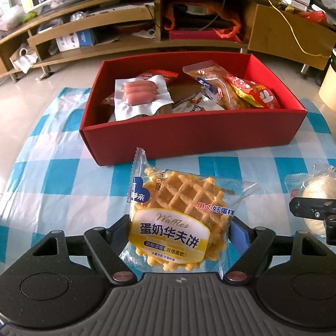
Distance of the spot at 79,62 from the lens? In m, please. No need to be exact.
roughly 0.94 m
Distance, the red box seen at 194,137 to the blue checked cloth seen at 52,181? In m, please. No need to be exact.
roughly 0.20 m
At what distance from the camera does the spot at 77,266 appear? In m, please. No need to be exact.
roughly 0.06 m
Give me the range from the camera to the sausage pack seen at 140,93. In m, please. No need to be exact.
roughly 0.22 m
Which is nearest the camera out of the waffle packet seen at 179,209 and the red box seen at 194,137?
the waffle packet
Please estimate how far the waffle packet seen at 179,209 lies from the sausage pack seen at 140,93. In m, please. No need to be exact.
roughly 0.15 m
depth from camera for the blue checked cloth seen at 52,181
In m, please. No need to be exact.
roughly 0.24 m
